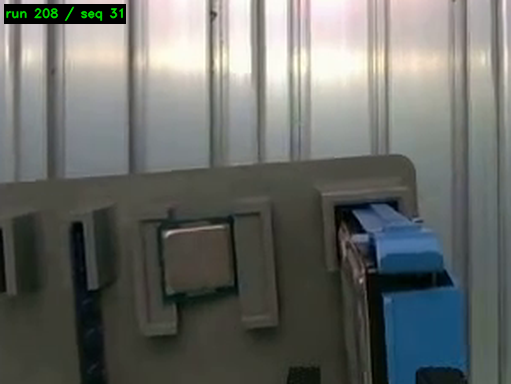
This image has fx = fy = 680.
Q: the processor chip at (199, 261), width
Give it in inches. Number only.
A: 1.3
